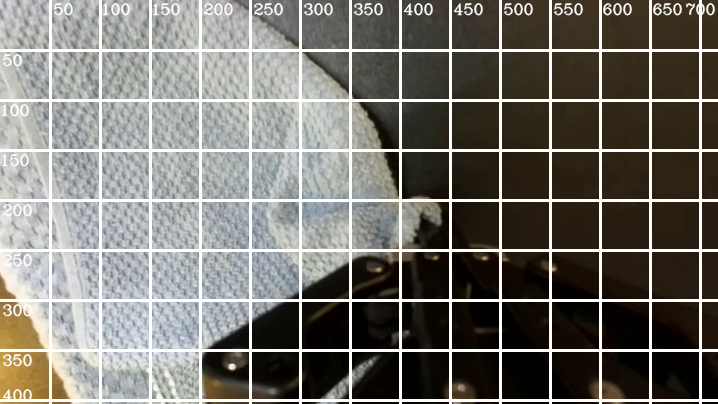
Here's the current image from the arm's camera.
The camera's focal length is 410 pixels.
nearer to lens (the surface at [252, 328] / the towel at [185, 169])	The surface at [252, 328].
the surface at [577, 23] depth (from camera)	19.3 cm.
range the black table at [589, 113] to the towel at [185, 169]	19.2 cm.
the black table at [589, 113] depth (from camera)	19.9 cm.
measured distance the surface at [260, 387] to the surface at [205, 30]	15.8 cm.
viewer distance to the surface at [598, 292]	10.8 cm.
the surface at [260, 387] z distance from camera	8.4 cm.
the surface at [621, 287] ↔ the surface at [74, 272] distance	21.4 cm.
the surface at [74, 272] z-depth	18.7 cm.
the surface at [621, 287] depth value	11.2 cm.
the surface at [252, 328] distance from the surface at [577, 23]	19.6 cm.
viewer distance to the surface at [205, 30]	18.2 cm.
